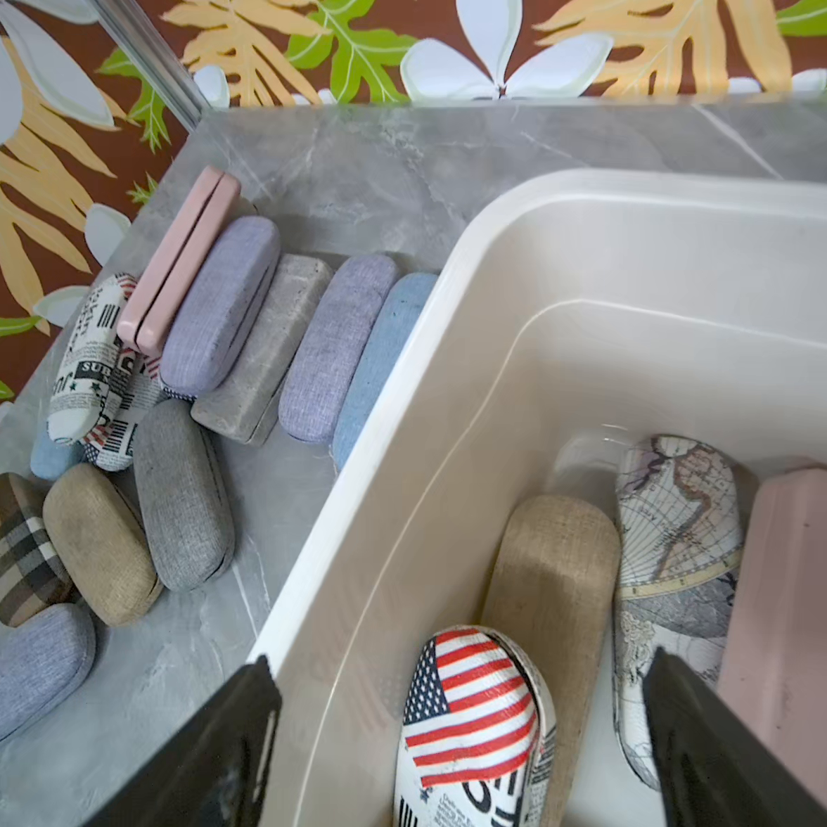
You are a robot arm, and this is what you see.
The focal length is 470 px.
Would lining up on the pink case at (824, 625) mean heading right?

Yes.

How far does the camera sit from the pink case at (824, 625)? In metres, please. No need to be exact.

0.20 m.

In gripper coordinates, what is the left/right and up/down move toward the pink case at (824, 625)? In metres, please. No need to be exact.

Right by 0.16 m, then down by 0.07 m.

